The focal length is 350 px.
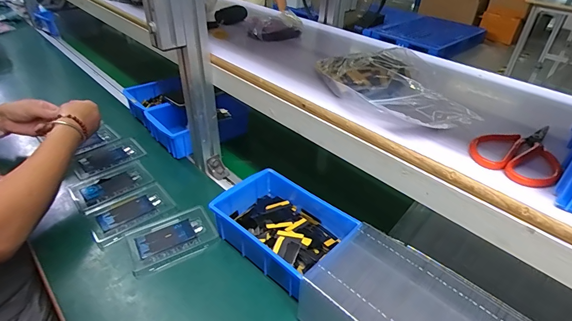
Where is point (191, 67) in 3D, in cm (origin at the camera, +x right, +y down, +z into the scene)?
(-15.2, -15.0, 55.6)

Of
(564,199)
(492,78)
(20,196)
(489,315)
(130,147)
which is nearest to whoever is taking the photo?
(564,199)

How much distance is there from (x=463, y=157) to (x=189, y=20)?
1.367ft

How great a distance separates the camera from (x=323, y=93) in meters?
0.65

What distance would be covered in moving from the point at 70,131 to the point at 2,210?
0.17 meters

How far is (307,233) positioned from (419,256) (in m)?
0.16

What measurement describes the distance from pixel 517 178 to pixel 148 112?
2.177 ft

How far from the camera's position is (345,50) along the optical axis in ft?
2.44

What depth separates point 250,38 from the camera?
0.64 metres

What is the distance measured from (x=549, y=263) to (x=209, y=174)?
52.8cm

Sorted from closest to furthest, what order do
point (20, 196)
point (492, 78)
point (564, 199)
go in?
1. point (564, 199)
2. point (20, 196)
3. point (492, 78)

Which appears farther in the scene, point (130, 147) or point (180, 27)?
point (130, 147)

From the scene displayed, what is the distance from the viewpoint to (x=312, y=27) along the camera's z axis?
2.250 feet

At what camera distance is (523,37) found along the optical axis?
7.742 ft

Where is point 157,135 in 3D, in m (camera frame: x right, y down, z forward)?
(-0.276, -0.054, 0.742)

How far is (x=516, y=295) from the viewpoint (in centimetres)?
38.6

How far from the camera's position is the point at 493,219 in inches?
13.25

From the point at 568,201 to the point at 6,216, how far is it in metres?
0.61

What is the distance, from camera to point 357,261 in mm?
415

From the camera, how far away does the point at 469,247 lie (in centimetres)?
44.0

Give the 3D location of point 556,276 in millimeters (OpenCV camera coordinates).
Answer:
(242, 104, 309)

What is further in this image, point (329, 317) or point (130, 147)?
point (130, 147)
